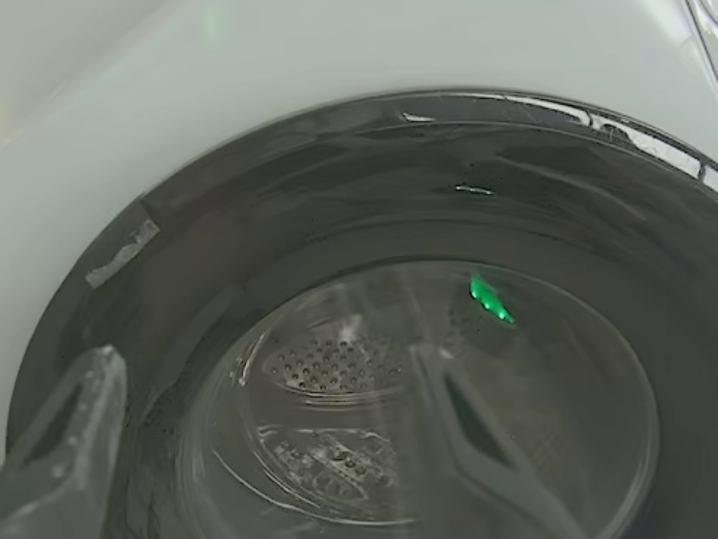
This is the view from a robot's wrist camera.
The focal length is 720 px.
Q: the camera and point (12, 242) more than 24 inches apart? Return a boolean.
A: false
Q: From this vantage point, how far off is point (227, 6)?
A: 13.2 inches
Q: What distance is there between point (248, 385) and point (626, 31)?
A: 11.5 inches
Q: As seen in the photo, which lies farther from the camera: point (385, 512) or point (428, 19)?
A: point (385, 512)
